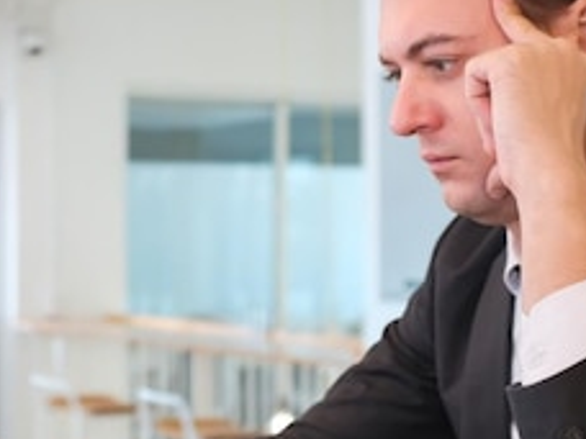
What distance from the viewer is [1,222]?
7588 millimetres

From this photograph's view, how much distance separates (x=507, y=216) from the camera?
1.39 metres

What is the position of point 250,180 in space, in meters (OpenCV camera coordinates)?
(-0.24, -0.21, 8.43)

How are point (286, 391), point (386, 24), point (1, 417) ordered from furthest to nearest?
point (1, 417)
point (286, 391)
point (386, 24)

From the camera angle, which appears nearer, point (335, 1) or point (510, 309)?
point (510, 309)

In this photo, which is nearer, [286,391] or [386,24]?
[386,24]

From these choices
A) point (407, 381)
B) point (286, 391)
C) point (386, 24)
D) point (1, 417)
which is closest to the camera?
point (386, 24)

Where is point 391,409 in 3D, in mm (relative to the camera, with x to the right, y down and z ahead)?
(109, 211, 1679)

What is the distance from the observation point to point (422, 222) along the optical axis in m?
4.32

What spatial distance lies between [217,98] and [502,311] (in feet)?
21.9

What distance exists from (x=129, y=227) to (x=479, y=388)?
21.5 ft

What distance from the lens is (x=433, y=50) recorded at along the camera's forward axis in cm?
138

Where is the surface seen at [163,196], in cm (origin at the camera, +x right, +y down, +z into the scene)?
(-69, -12, 805)

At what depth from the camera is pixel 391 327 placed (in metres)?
1.72

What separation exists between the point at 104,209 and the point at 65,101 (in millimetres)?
586

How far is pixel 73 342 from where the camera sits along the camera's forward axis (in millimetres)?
7444

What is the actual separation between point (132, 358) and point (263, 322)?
1.03m

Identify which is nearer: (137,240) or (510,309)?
(510,309)

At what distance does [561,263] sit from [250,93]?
23.1ft

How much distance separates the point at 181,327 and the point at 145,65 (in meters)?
1.60

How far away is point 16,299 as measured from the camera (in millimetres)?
7433

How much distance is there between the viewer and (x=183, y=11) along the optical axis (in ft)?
26.0

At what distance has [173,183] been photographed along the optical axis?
8.07m
